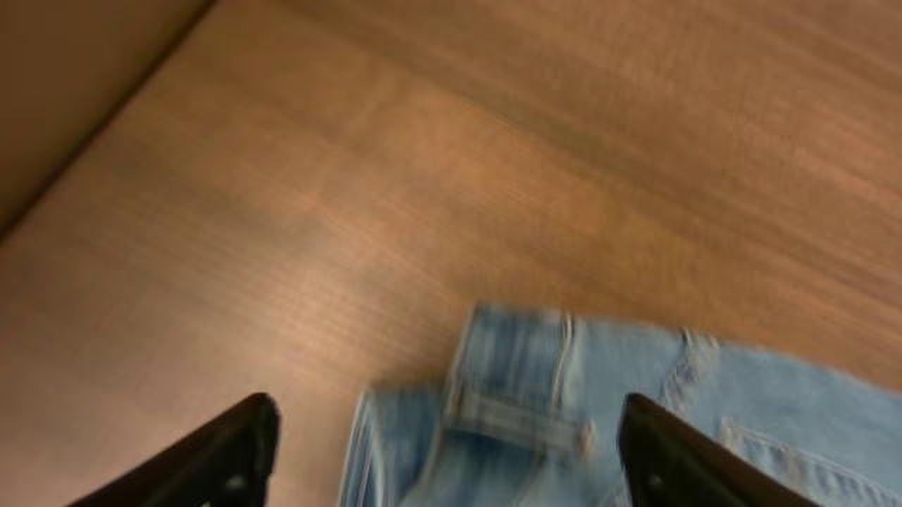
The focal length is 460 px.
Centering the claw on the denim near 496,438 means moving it 21 mm right and 89 mm down.
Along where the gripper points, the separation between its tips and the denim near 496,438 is 74 mm.
